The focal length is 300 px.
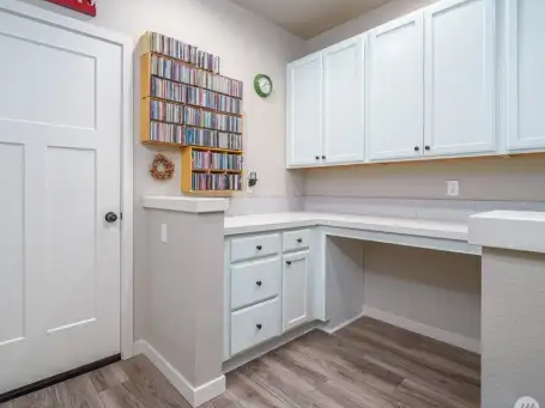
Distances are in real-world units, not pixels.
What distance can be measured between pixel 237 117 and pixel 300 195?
3.80 feet

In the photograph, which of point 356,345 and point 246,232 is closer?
point 246,232

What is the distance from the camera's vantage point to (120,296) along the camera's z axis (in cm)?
195

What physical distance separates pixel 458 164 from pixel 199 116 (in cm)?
195

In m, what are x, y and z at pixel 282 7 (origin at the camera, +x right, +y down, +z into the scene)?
(0.08, -1.77, 2.55)

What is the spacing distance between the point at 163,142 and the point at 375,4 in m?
2.18

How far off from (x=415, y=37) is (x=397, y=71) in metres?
0.23

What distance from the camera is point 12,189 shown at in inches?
60.2

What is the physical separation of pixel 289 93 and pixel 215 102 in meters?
0.97

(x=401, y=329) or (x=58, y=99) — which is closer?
(x=58, y=99)

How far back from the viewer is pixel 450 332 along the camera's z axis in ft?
7.62

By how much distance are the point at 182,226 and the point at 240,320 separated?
69 cm

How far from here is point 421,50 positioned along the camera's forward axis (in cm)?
203

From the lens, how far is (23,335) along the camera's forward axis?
5.25 ft

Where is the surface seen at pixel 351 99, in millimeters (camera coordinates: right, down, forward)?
(644, -871, 2433)

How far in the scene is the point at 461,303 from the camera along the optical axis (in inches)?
89.3

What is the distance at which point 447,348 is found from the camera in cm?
224

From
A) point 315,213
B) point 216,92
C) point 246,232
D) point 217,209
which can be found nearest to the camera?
point 217,209

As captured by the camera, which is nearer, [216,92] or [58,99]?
[58,99]

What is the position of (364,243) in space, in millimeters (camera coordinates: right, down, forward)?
(807, 337, 2713)

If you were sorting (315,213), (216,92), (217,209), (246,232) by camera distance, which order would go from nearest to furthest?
(217,209) < (246,232) < (216,92) < (315,213)

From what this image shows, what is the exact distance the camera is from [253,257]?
1931 mm

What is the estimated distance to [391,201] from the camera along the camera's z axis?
2.61m
